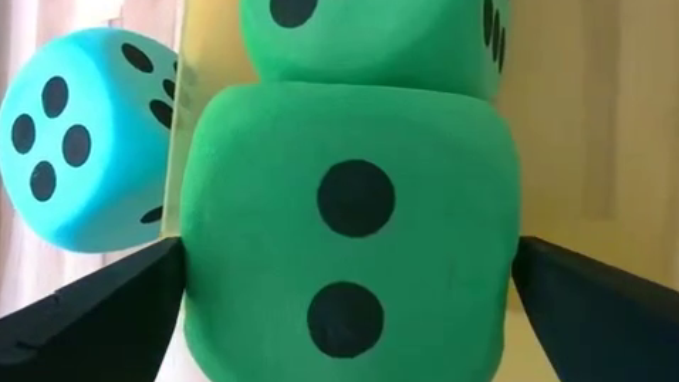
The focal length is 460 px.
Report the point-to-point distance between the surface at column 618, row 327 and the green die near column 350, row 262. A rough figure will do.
About 2 inches apart.
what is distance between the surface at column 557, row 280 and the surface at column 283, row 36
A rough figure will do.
It's about 3 inches.
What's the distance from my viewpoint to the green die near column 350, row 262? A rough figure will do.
4 inches from the camera.
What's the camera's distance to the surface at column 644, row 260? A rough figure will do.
Roughly 7 inches from the viewpoint.
